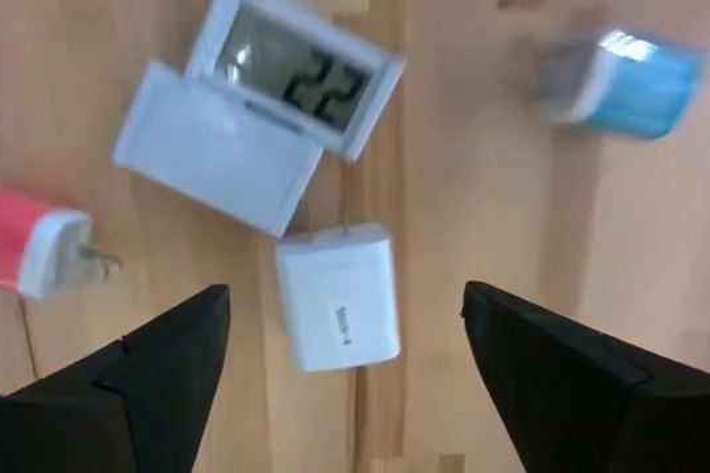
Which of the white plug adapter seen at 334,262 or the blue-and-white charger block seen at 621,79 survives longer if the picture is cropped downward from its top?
the white plug adapter

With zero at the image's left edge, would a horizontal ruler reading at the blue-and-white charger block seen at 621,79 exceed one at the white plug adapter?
yes

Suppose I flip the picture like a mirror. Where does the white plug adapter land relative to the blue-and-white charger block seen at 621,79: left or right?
right

